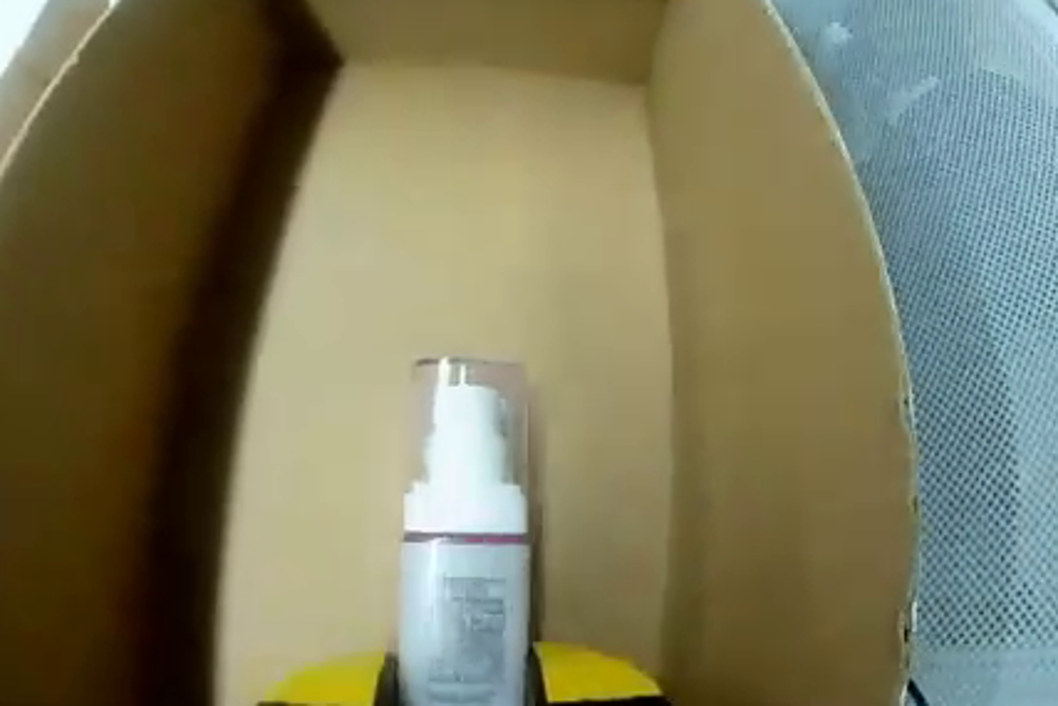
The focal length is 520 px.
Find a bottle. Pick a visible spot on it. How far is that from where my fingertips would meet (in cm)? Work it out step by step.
Where the fingertips would meet: pixel (451, 620), depth ~ 12.4 cm
Bottle: pixel (469, 521), depth ~ 10.9 cm
Ahead = object depth - fingertip depth = 10.9 - 12.4 = -1.5 cm
Right of the fingertips ~ 0.4 cm
Down from the fingertips ~ -2.9 cm
Distance = sqrt(ahead**2 + right**2 + down**2) = sqrt((-1.5)**2 + 0.4**2 + (-2.9)**2) = 3.3 cm
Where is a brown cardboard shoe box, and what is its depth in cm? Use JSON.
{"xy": [385, 125], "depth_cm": 16.7}
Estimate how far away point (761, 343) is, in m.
0.094
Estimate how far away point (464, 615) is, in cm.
10.2
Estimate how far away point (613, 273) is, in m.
0.153
